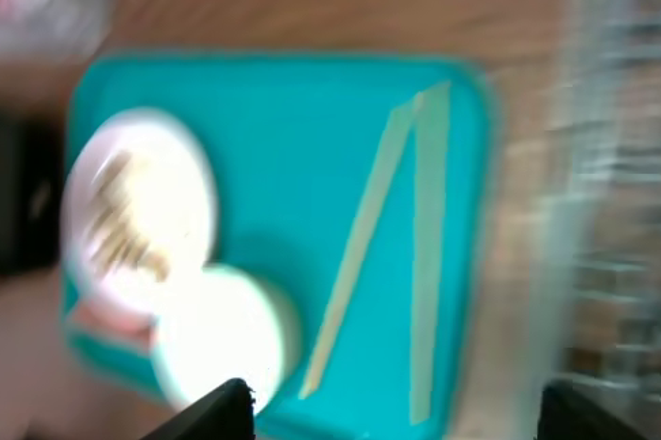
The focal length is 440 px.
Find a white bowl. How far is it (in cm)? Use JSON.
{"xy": [143, 131], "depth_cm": 40.8}
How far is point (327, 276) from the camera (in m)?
0.35
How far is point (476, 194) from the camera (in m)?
0.30
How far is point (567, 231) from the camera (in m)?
0.28
